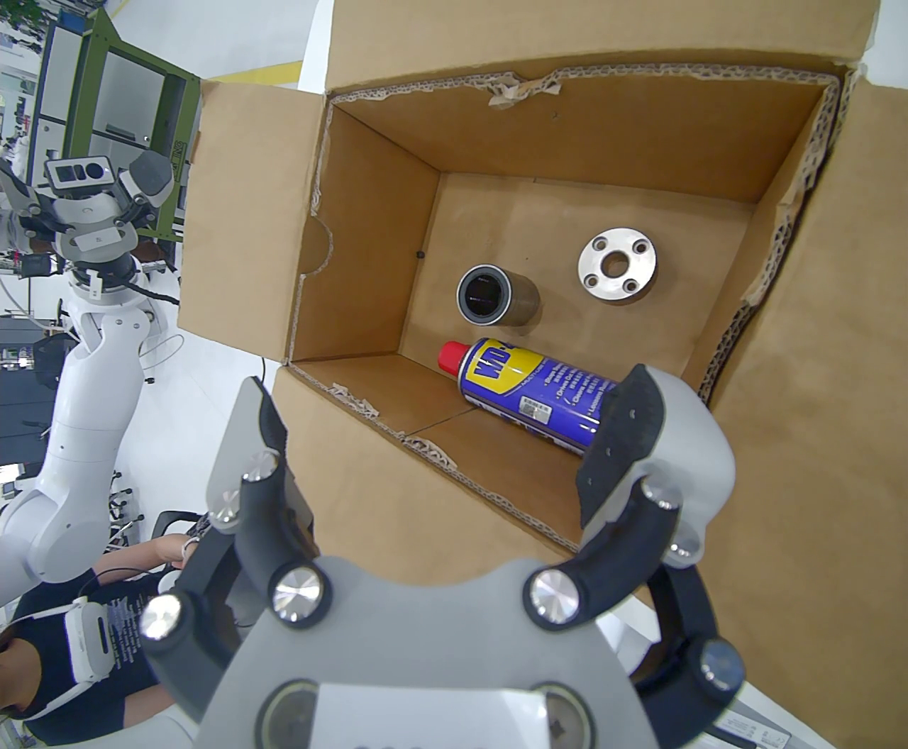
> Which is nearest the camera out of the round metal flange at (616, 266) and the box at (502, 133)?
The box.
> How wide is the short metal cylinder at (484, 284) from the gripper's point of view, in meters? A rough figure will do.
I'd put it at 0.05 m.
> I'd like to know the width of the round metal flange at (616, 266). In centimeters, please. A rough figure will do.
6 cm
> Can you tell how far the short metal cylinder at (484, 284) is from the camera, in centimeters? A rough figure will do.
Maybe 30 cm.
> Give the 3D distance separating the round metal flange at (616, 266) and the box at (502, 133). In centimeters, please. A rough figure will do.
That's roughly 14 cm.
